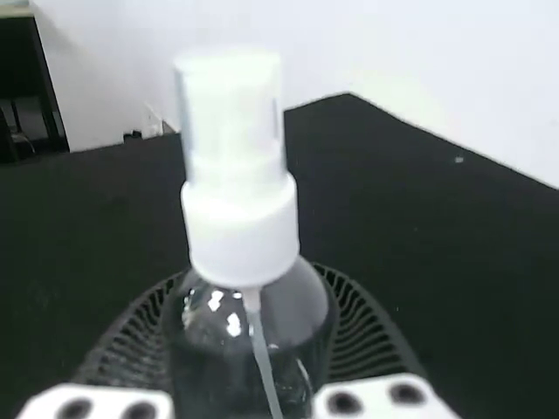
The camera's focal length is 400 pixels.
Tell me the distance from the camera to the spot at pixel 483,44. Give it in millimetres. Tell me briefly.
Close to 336 millimetres.
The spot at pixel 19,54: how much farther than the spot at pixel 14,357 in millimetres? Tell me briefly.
Close to 985 millimetres.
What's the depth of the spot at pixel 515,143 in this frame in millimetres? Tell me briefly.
The camera is 345 millimetres from the spot at pixel 515,143.
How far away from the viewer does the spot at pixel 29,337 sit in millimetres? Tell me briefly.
It's roughly 191 millimetres from the lens.
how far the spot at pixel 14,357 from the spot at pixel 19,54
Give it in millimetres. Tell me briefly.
About 1278 millimetres, straight-line.
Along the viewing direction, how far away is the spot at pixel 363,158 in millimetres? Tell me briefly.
I'd say 316 millimetres.
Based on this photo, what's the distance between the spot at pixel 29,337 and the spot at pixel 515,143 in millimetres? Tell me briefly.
Looks like 380 millimetres.
